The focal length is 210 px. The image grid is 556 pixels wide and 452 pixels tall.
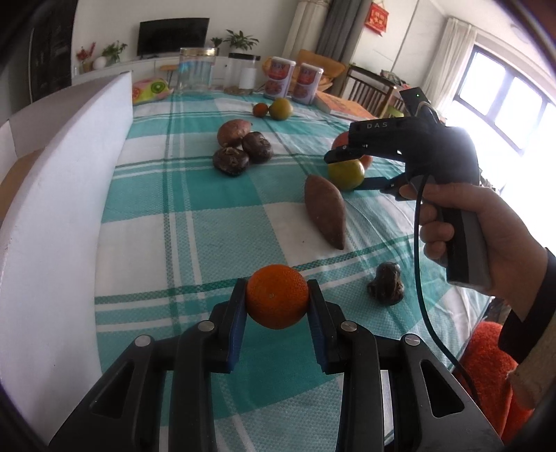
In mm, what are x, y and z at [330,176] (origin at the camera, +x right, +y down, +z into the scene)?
(73, -71, 271)

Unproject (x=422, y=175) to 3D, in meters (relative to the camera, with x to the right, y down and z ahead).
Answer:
(0.134, -0.050, 0.159)

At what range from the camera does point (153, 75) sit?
67.57 inches

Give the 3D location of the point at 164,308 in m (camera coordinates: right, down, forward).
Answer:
(-0.080, 0.056, 0.133)

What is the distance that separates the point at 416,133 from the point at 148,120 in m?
0.40

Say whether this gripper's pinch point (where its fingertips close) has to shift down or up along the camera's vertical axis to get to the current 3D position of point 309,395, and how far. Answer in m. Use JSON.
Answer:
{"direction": "down", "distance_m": 0.079}

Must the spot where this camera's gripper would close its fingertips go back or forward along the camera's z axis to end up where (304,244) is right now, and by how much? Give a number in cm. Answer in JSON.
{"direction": "forward", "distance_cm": 7.1}

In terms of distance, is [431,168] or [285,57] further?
[285,57]

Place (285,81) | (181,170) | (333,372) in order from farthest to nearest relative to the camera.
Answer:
(285,81) > (181,170) > (333,372)

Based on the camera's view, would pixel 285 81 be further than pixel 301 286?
Yes

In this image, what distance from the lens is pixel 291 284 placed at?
0.10m

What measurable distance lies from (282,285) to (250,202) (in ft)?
0.44

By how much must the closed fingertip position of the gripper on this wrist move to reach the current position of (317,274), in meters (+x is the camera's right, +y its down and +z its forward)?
(0.037, 0.003, 0.051)

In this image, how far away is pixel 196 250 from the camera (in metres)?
0.17

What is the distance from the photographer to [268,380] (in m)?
0.12

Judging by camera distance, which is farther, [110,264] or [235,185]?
[235,185]

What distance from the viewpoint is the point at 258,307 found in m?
0.10

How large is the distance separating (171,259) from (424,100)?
0.29 meters

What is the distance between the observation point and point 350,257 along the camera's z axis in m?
0.20

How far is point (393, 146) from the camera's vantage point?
0.554 ft

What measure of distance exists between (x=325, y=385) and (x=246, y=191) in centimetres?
19.9

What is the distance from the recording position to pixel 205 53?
34.4cm

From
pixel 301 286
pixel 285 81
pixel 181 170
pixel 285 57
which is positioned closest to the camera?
pixel 301 286

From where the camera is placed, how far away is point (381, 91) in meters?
1.59

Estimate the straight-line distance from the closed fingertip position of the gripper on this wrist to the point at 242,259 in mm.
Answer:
54

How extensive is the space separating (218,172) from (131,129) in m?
0.20

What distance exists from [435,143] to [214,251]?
0.700 feet
